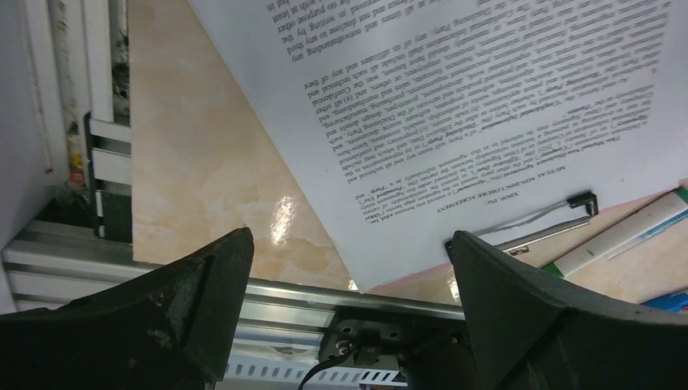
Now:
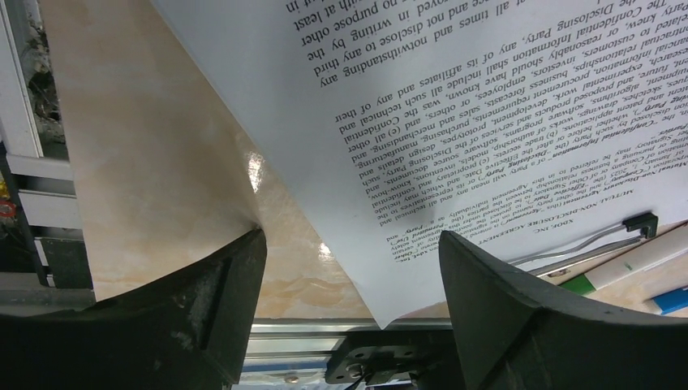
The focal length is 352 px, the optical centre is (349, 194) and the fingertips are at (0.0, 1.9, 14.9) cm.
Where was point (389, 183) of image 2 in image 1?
[350, 143]
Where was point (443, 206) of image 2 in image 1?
[398, 169]
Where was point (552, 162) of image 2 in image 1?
[482, 134]
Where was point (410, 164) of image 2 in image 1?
[364, 127]
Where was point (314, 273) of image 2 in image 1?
[302, 233]
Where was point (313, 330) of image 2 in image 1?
[305, 299]
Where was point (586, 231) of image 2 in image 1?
[534, 206]
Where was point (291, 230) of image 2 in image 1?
[281, 186]
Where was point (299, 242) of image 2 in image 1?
[288, 199]
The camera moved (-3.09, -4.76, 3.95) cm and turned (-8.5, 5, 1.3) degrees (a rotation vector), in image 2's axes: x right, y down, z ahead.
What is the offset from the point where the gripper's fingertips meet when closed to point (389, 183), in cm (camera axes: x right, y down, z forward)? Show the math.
Same point in image 1: (350, 143)
Lens distortion: small
Corrected for the turn = (350, 143) rotated by (8.5, -5, -1.3) degrees = (317, 88)
Parallax in y = 88 − 183 = -95 px
Pixels from centre = 88 − 194 = -106 px
Depth = (focal length × move down − pixels from centre × move ahead) / parallax = (352 × (-4.76) − (-106) × 3.95) / (-95) = (-1675.52 − (-418.7)) / (-95) = -1256.82 / (-95) = 13.2 cm
Right of the camera = (x − centre x) × depth / focal length = (389 − 349) × 13.2 / 352 = 1.5 cm
Down from the camera = (y − centre y) × depth / focal length = (183 − 194) × 13.2 / 352 = -0.4 cm
From the fingertips = (right, down, depth) − fingertips = (1.5, -0.4, 13.2) − (0.0, 1.9, 14.9) = (1.5, -2.3, -1.7) cm
Between the fingers? no
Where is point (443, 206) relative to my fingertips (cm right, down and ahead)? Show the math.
Same point in image 1: (398, 169)
Lens distortion: small
Corrected for the turn = (398, 169) rotated by (8.5, -5, -1.3) degrees = (366, 115)
Parallax in y = 115 − 206 = -91 px
Pixels from centre = 115 − 194 = -79 px
Depth = (focal length × move down − pixels from centre × move ahead) / parallax = (352 × (-4.76) − (-79) × 3.95) / (-91) = (-1675.52 − (-312.05)) / (-91) = -1363.47 / (-91) = 15.0 cm
Right of the camera = (x − centre x) × depth / focal length = (443 − 349) × 15.0 / 352 = 4.0 cm
Down from the camera = (y − centre y) × depth / focal length = (206 − 194) × 15.0 / 352 = 0.5 cm
From the fingertips = (right, down, depth) − fingertips = (4.0, 0.5, 15.0) − (0.0, 1.9, 14.9) = (4.0, -1.4, 0.1) cm
Between the fingers? maybe
